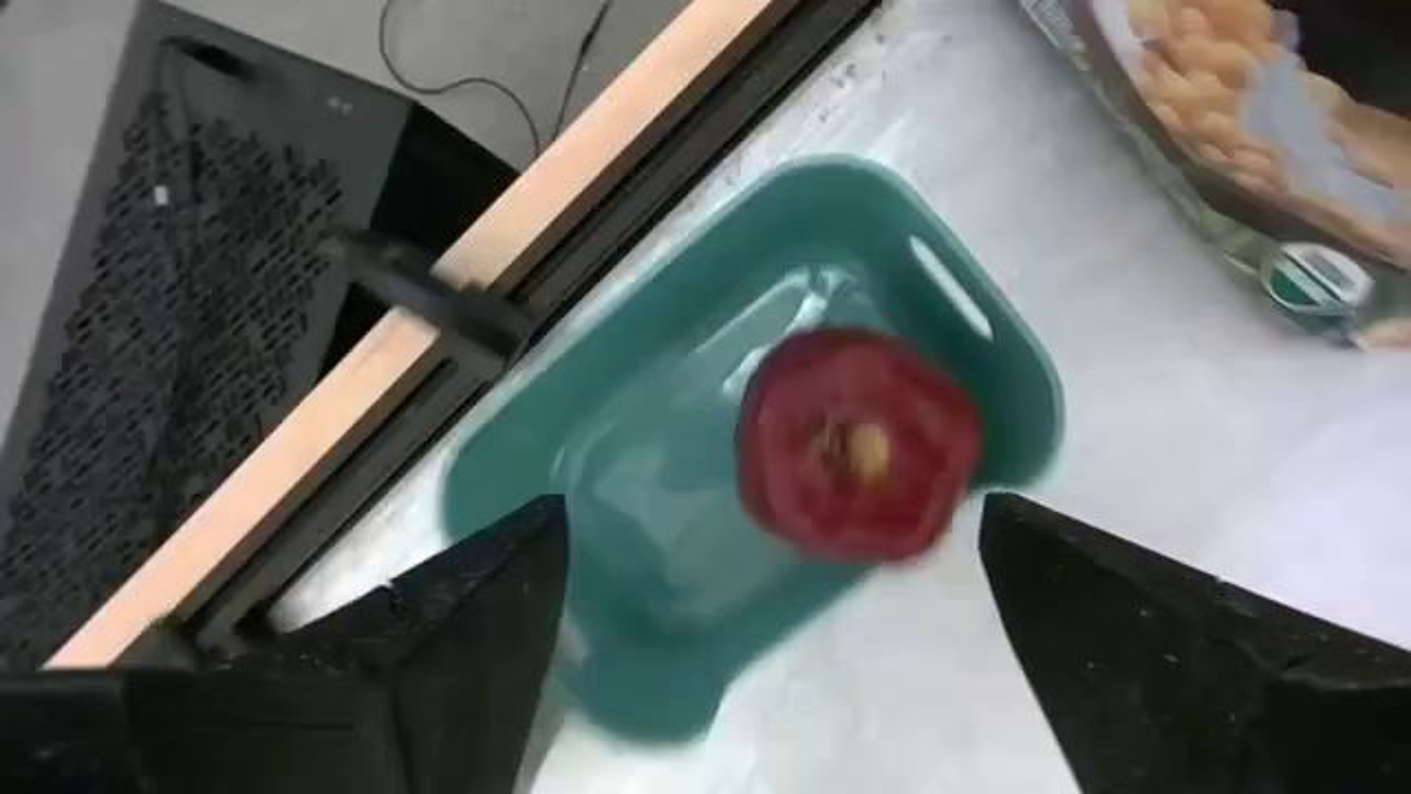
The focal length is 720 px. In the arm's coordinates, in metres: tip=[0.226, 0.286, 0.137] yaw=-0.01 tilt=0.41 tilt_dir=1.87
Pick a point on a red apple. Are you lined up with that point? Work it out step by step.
Red apple: pixel (860, 422)
Spot straight below the gripper: (789, 497)
Error right in the image ~ 0.016 m
Error up in the image ~ 0.017 m
Image right, in the arm's axes = (cos(yaw), sin(yaw)) = (cos(-0.01), sin(-0.01)) = (1.000, -0.010)
Image up, in the arm's axes = (-sin(yaw), cos(yaw)) = (0.010, 1.000)
Move = error right * image right + error up * image up = 0.016 * (1.000, -0.010) + 0.017 * (0.010, 1.000) = (0.016, 0.017) m
New position = tip + move = (0.226, 0.286) + (0.016, 0.017) = (0.242, 0.303) m
Length of the move = sqrt(0.016**2 + 0.017**2) = 0.023 m
Lined up (within 0.02 m)? 0.023 >= 0.02, so no
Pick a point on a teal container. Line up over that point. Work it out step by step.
Teal container: pixel (825, 252)
Spot straight below the gripper: (789, 497)
Error right in the image ~ 0.009 m
Error up in the image ~ 0.069 m
Image right, in the arm's axes = (cos(yaw), sin(yaw)) = (cos(-0.01), sin(-0.01)) = (1.000, -0.010)
Image up, in the arm's axes = (-sin(yaw), cos(yaw)) = (0.010, 1.000)
Move = error right * image right + error up * image up = 0.009 * (1.000, -0.010) + 0.069 * (0.010, 1.000) = (0.010, 0.069) m
New position = tip + move = (0.226, 0.286) + (0.010, 0.069) = (0.236, 0.355) m
Length of the move = sqrt(0.010**2 + 0.069**2) = 0.070 m
Lined up before moving (within 0.02 m)? 0.070 >= 0.02, so no
